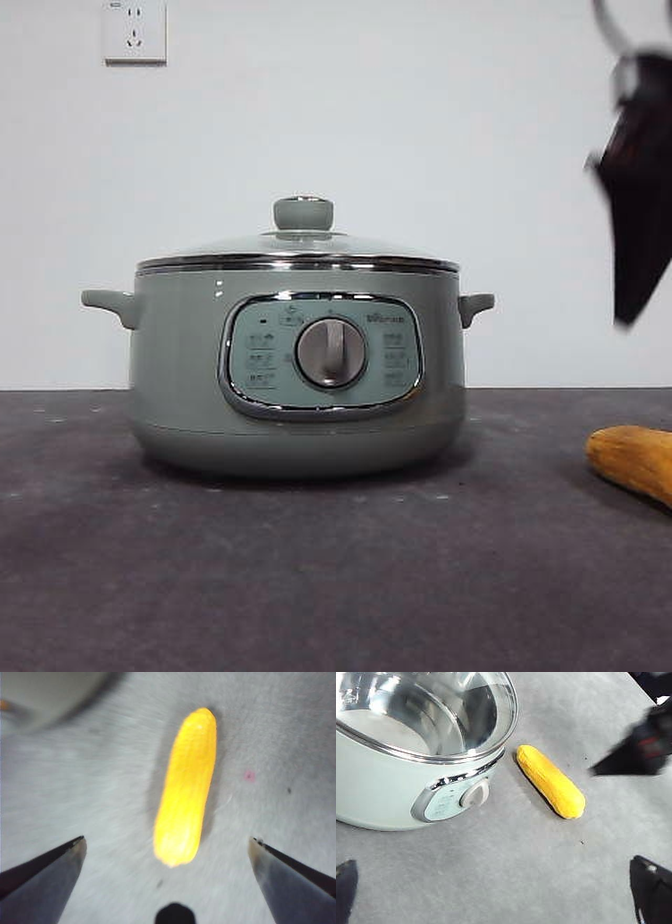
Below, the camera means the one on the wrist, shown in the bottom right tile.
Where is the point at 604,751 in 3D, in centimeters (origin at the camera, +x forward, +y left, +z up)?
(74.6, -18.4, 8.6)

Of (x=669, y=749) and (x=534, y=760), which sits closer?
(x=669, y=749)

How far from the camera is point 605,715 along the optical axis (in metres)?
0.824

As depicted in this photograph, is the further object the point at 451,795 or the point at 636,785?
the point at 636,785

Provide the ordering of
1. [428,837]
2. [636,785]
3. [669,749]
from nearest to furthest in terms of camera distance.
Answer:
[669,749] → [428,837] → [636,785]

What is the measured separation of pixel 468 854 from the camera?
479mm

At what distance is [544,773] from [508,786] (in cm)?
5.6

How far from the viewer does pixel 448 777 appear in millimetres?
368

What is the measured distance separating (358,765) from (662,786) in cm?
60.3

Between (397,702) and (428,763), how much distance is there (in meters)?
0.209

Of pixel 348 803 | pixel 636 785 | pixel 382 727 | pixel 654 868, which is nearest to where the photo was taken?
pixel 654 868

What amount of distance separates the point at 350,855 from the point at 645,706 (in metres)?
0.760

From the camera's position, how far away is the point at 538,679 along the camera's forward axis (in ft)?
2.569

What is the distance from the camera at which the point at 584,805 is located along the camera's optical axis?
58.3 centimetres

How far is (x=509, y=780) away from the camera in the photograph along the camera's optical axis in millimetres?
586

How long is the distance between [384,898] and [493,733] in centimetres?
20.1

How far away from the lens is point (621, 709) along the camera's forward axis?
0.873 meters

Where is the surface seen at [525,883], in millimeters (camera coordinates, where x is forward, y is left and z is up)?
(493, -25, -103)

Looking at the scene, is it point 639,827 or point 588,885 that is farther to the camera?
point 639,827

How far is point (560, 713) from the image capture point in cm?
75.1

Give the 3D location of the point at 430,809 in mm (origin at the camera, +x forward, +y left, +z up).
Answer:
(389, 71, -11)

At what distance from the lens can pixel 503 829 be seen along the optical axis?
20.74 inches

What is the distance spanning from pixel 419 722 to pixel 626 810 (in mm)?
366
